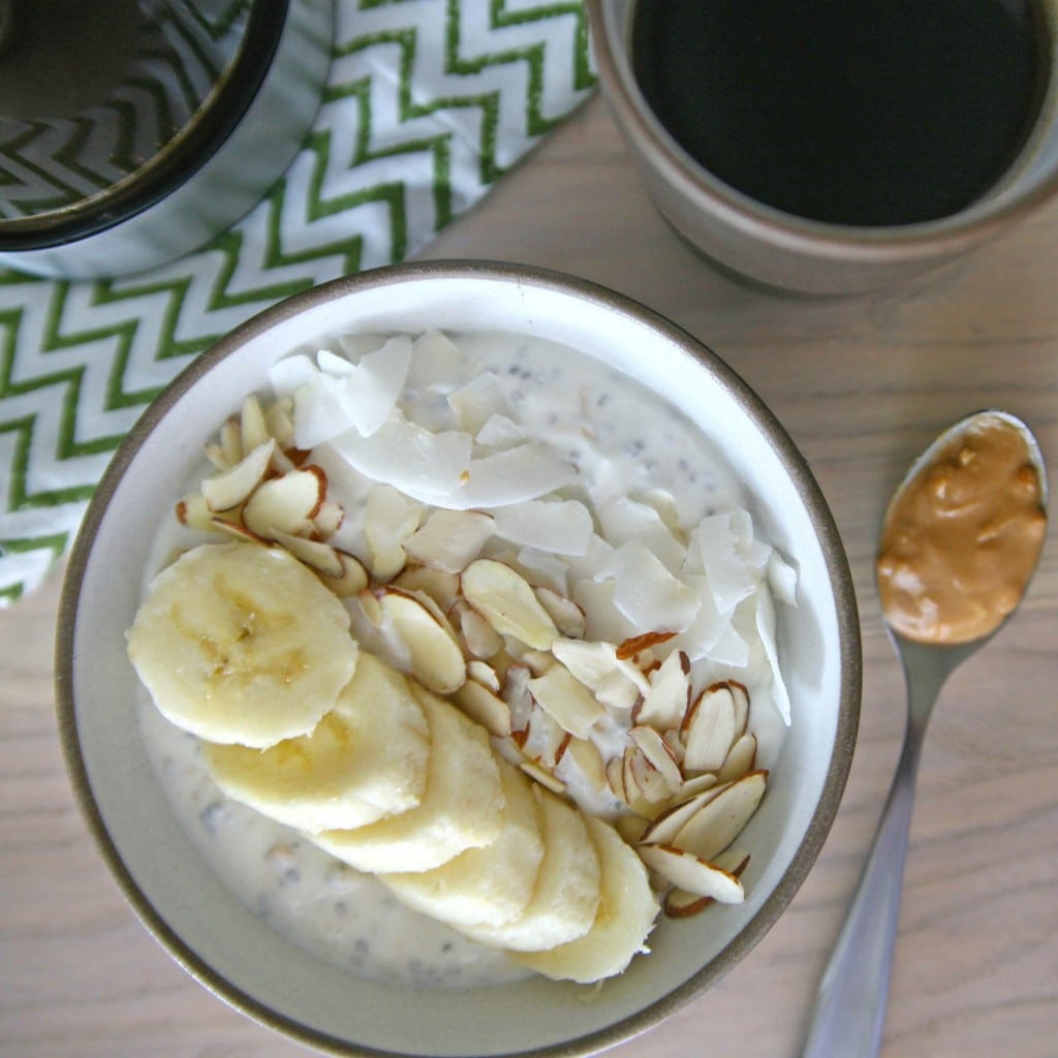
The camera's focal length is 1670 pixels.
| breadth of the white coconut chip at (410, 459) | 0.4 in |
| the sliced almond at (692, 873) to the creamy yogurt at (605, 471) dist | 2.6 in |
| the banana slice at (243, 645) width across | 1.4 in |
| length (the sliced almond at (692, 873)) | 0.7 in |
